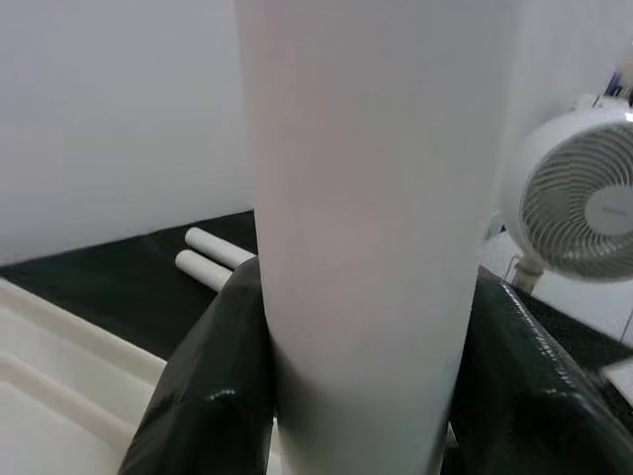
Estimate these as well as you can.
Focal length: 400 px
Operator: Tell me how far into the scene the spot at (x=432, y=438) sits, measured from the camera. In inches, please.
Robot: Close to 2.7 in.
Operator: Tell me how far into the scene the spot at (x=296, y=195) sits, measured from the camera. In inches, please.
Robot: Close to 2.2 in.
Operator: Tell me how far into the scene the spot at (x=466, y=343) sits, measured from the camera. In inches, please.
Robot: Close to 2.6 in.
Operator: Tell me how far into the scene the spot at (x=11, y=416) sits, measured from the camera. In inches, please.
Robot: Close to 10.9 in.
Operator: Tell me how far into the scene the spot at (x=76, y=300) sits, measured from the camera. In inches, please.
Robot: Close to 15.9 in.
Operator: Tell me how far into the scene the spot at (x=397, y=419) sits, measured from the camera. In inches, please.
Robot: Close to 2.5 in.
